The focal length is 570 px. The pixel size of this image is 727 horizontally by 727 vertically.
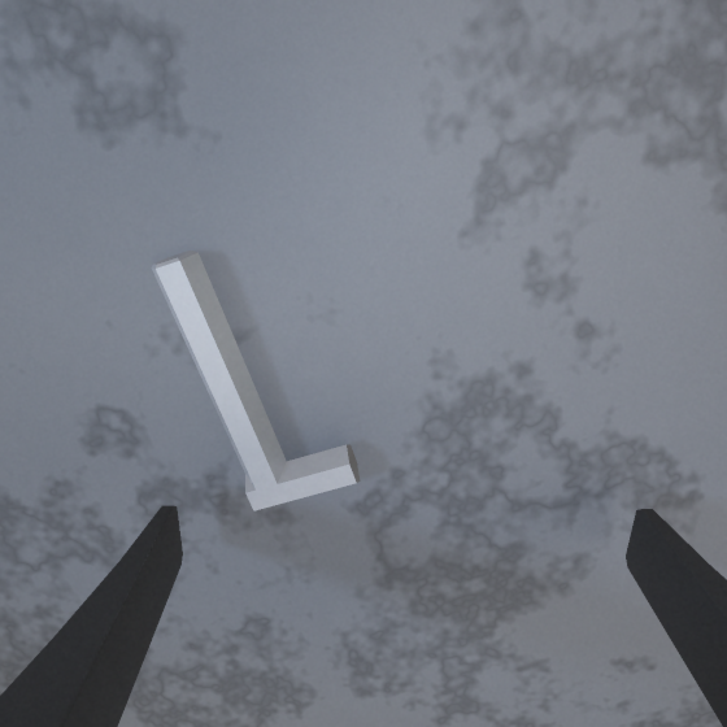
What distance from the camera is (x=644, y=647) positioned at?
0.128 m

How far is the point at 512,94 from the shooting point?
0.087m

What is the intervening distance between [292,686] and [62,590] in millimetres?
55

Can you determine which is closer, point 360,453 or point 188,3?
point 188,3

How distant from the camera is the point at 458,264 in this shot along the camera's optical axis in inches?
3.81

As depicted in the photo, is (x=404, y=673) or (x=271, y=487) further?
(x=404, y=673)

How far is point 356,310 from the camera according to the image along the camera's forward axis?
0.100 meters

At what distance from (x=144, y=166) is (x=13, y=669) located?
0.117 m

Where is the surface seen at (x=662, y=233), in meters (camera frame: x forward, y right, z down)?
(0.095, 0.049, -0.022)

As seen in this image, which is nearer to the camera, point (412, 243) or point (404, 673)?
point (412, 243)

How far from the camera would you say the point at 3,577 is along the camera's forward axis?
121mm

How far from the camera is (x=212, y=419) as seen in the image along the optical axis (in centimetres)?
10.8

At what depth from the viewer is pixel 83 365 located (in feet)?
0.340

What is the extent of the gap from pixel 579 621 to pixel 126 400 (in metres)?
0.105

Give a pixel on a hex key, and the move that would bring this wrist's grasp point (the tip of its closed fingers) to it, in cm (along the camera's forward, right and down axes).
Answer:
(243, 395), offset (-0.9, -2.9, -2.6)

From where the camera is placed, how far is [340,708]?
0.135 m

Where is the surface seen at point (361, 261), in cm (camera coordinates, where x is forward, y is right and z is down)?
(9.7, 0.0, -1.7)

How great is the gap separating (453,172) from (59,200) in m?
0.064
